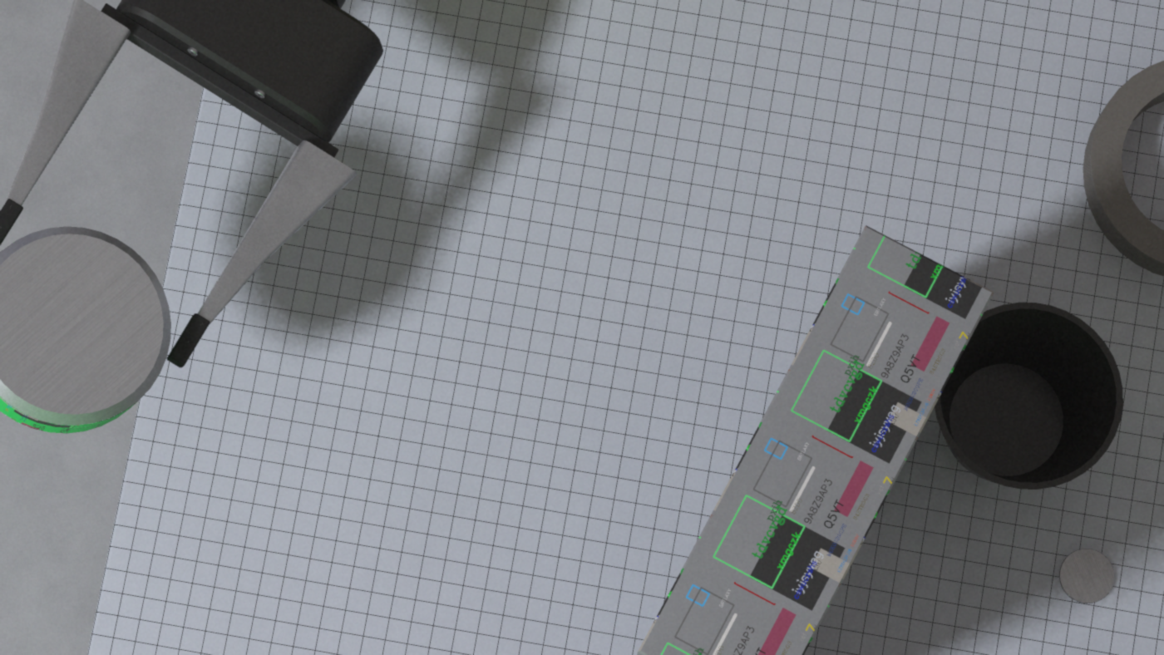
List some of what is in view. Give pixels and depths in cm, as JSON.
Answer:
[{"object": "cup", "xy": [1031, 397], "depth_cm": 143.9}]

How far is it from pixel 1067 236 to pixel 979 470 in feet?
0.505

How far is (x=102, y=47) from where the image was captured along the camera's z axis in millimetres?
1319

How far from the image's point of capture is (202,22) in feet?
4.340

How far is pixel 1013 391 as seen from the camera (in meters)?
1.439

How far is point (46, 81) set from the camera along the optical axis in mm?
2315

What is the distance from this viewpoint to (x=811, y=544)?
3.766 ft

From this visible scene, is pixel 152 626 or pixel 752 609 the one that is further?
pixel 152 626

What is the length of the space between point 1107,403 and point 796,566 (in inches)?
11.19

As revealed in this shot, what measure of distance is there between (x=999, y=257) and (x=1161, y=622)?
7.38 inches

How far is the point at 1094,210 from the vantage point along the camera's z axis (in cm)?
145.2

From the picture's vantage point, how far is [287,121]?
1341mm

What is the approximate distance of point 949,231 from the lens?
4.781 feet

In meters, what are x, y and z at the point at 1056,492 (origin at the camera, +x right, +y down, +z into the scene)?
(0.222, 0.077, 1.435)

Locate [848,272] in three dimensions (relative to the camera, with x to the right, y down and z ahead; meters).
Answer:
(0.102, -0.021, 1.167)

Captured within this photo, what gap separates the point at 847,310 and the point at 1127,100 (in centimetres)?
33.6

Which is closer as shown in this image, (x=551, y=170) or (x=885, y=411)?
(x=885, y=411)

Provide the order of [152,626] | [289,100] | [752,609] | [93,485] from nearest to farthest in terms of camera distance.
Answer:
[752,609] < [289,100] < [152,626] < [93,485]
